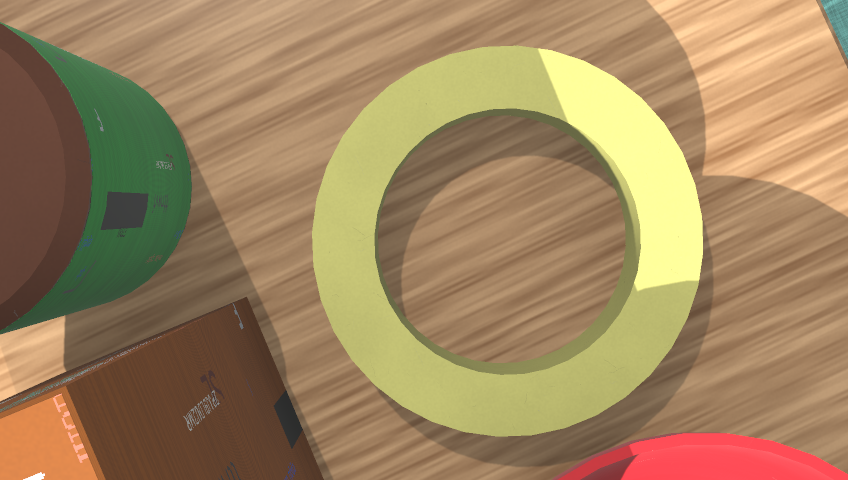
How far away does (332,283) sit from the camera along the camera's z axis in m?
0.318

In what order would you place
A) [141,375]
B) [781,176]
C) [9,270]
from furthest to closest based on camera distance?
[781,176], [9,270], [141,375]

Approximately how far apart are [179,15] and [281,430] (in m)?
0.130

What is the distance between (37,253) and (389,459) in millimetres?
147

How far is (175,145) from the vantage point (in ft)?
1.059

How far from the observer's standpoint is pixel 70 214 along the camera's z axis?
23.3cm

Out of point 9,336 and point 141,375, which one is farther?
point 9,336

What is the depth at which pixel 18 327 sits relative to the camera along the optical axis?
0.833 feet

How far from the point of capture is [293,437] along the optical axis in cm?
32.2

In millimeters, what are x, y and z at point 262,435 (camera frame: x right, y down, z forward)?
(-41, 50, 285)

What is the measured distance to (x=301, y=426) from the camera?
0.341 meters

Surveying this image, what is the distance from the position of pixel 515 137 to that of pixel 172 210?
10.5 cm

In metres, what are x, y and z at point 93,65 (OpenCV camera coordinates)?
(-0.087, -0.046, 0.292)

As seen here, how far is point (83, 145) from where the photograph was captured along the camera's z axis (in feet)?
0.769

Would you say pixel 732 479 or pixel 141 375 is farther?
pixel 732 479

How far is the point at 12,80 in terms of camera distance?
231 mm

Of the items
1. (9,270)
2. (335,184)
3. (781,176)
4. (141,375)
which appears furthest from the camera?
(781,176)

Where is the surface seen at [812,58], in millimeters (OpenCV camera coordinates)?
(118, -55, 340)

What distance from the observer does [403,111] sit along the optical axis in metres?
0.317

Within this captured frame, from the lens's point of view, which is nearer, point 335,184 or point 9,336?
point 335,184

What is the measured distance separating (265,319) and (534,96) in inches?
4.19

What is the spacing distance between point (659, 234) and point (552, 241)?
1.45 inches

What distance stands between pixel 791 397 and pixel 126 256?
20.3cm
